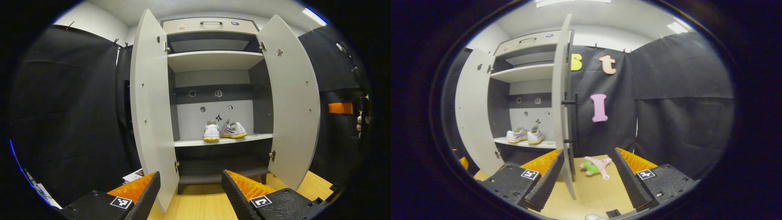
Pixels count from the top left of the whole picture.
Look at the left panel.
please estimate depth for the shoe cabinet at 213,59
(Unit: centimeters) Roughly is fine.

56

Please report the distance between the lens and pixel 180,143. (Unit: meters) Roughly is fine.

0.50

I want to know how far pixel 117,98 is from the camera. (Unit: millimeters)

903

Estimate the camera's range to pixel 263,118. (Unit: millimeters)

585

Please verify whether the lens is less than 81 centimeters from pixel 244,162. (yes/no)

Yes

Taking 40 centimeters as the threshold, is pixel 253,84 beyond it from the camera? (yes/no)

Yes

